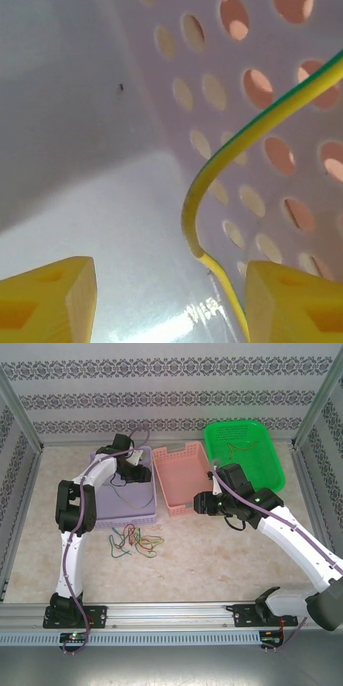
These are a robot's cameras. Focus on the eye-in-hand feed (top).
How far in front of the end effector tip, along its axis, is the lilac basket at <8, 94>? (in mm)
32
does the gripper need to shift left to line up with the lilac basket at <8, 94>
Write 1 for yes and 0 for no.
1
